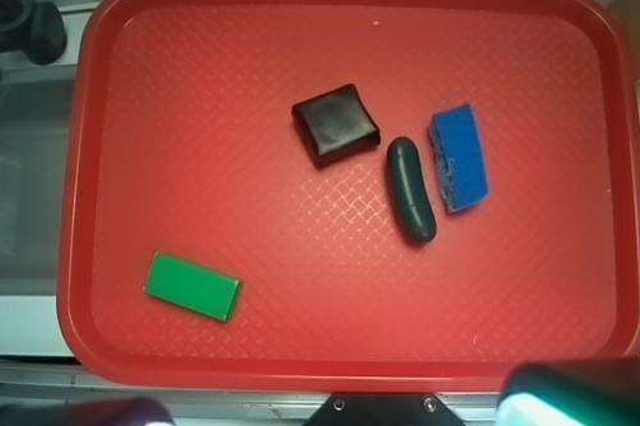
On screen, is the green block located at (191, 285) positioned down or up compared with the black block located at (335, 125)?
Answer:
down
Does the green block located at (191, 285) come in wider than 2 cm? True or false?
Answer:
true
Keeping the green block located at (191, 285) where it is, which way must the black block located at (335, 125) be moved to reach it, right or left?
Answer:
left
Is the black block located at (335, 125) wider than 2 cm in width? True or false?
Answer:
true
